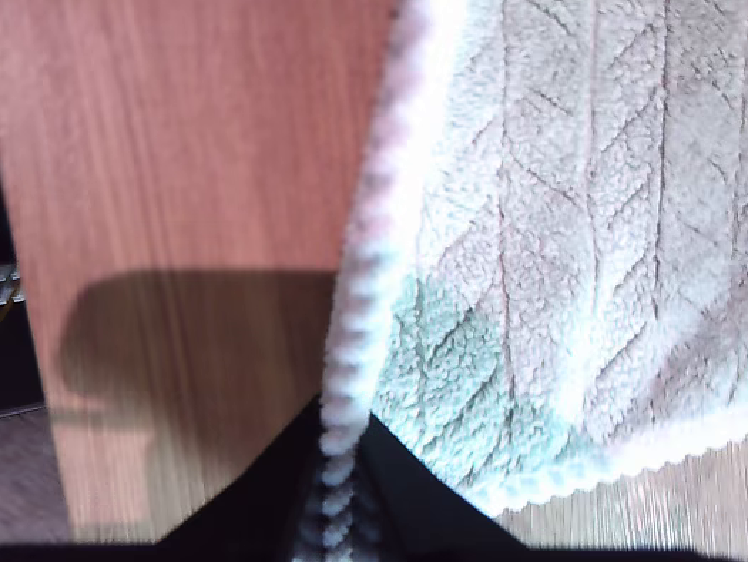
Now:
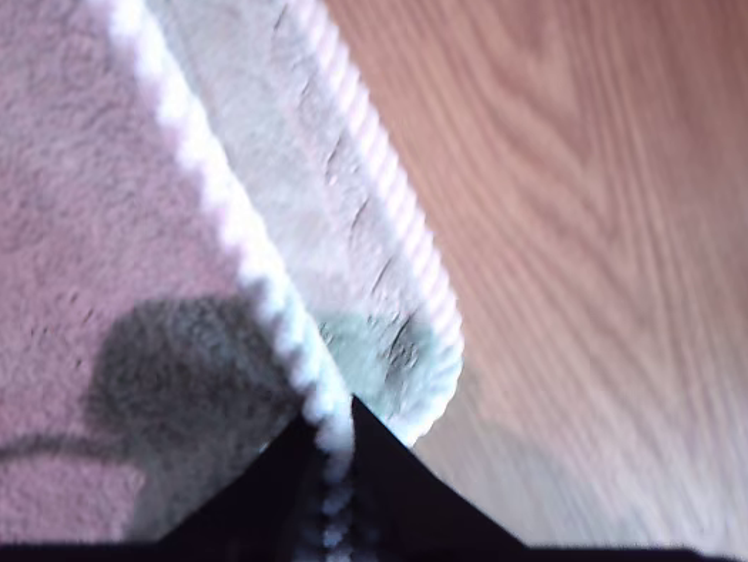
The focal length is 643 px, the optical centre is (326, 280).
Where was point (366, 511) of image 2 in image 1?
on the gripper
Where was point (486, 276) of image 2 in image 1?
out of view
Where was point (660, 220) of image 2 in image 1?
out of view
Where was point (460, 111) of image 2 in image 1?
out of view
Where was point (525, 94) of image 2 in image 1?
out of view
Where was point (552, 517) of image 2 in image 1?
out of view
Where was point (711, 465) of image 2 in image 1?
out of view
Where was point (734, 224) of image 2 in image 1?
out of view
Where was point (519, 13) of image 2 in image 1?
out of view
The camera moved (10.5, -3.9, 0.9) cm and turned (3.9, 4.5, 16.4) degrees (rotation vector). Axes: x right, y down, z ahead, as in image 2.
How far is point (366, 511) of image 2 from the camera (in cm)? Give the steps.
In image 1: it moves with the camera, so can't triangulate
Estimated depth ≈ 9.8 cm
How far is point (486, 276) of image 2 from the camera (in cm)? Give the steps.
In image 1: out of view, so can't triangulate
Estimated depth ≈ 18.8 cm
